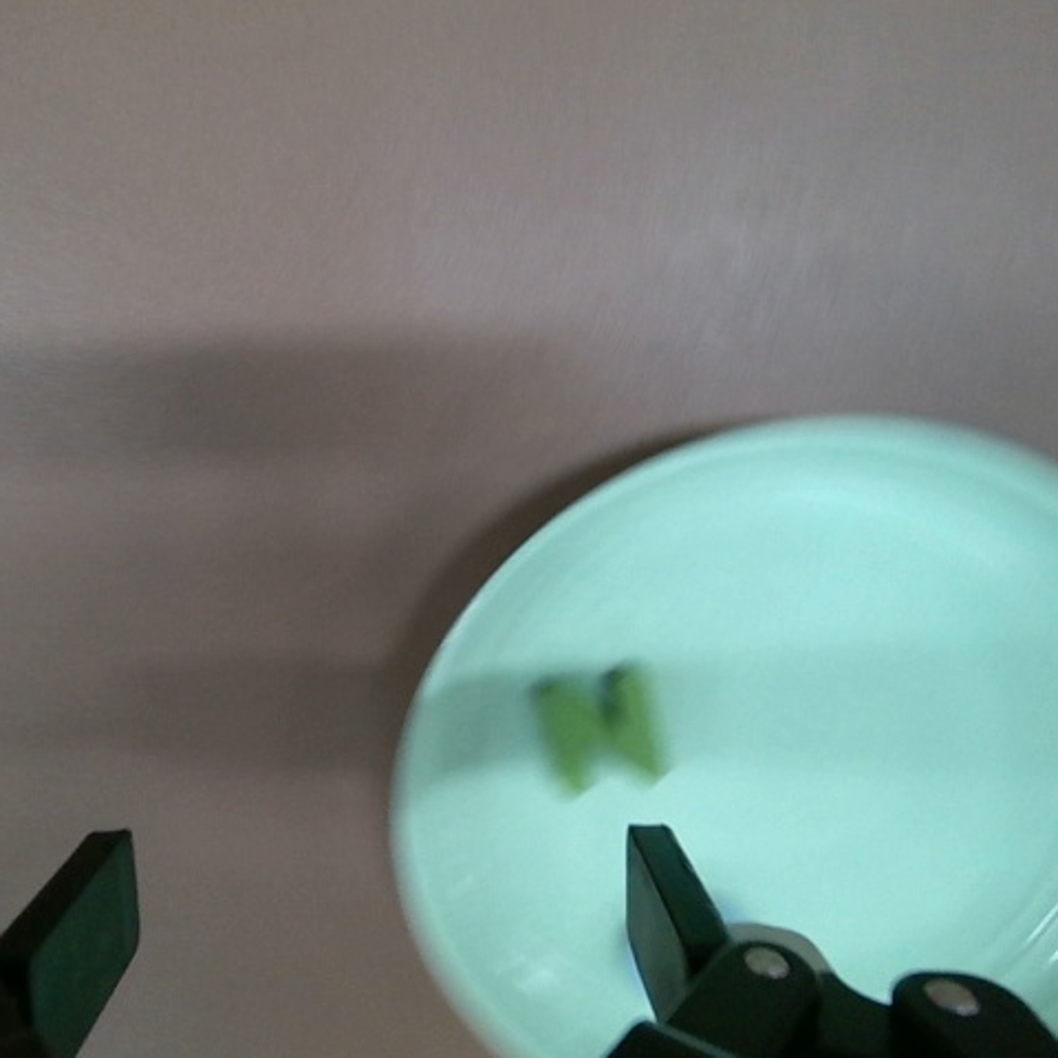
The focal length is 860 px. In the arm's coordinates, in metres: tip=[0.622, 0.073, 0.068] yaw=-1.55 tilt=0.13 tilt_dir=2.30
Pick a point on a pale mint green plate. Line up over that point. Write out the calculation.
Pale mint green plate: pixel (876, 611)
Where the gripper would land: (411, 732)
Error right in the picture ≈ 0.118 m
Error up in the picture ≈ 0.027 m
Picture right, in the arm's axes = (cos(yaw), sin(yaw)) = (cos(-1.55), sin(-1.55)) = (0.021, -1.000)
Picture up, in the arm's axes = (-sin(yaw), cos(yaw)) = (1.000, 0.021)
Move = error right × picture right + error up × picture up = 0.118 × (0.021, -1.000) + 0.027 × (1.000, 0.021) = (0.029, -0.117) m
Target = tip + move = (0.622, 0.073) + (0.029, -0.117) = (0.651, -0.044) m
Length of the move = √(0.029² + (-0.117)²) = 0.121 m
Lined up before moving (within 0.02 m)? 0.121 ≥ 0.02, so no
